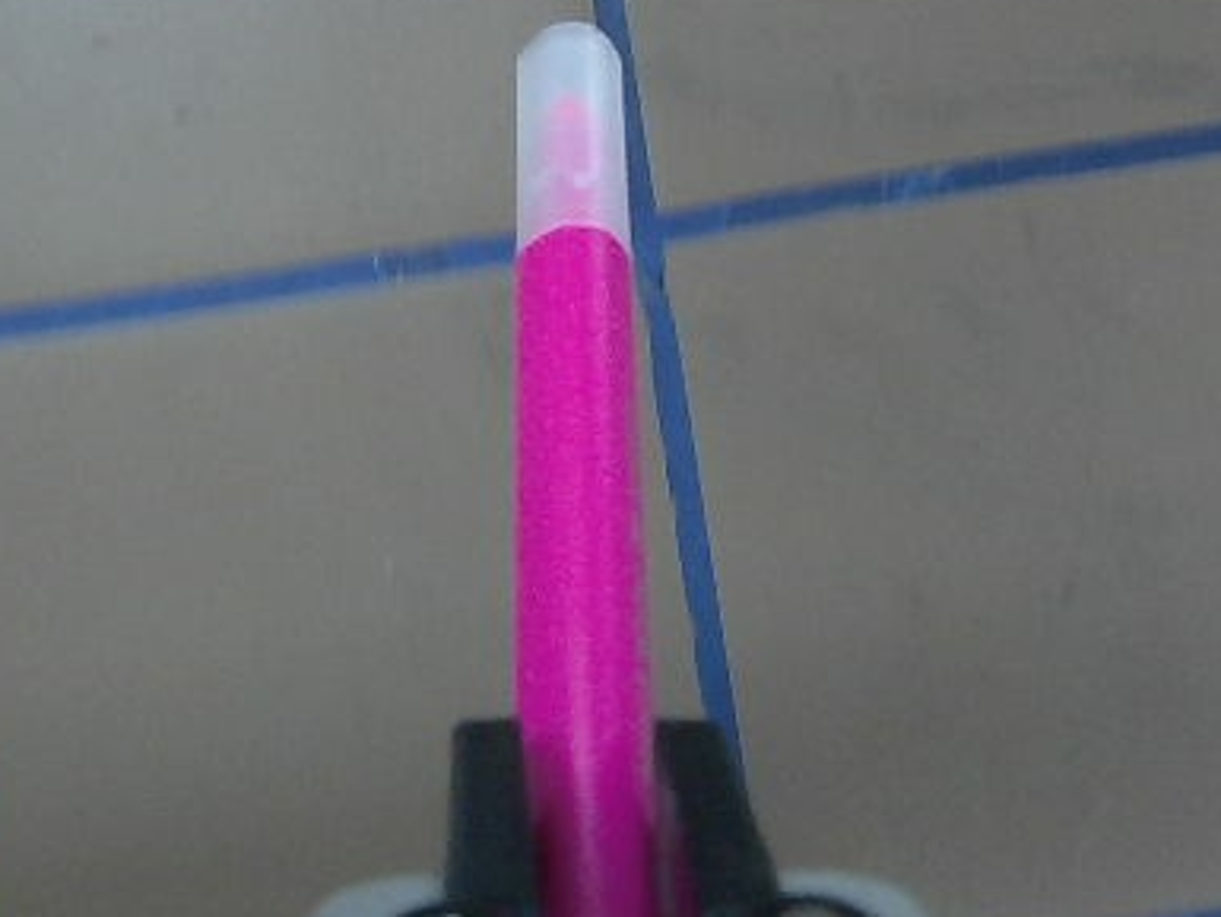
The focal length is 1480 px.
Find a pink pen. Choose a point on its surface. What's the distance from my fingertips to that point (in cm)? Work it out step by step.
Where the fingertips would meet: pixel (587, 813), depth ≈ 16.0 cm
Pink pen: pixel (581, 639), depth ≈ 15.7 cm
Ahead = object depth - fingertip depth = 15.7 - 16.0 = -0.3 cm
Right of the fingertips ≈ -0.1 cm
Down from the fingertips ≈ -2.0 cm
Total distance = √(ahead² + right² + down²) = √((-0.3)² + (-0.1)² + (-2.0)²) = 2.0 cm
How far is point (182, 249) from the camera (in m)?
0.47
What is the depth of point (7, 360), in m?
0.47
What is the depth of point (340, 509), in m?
0.47
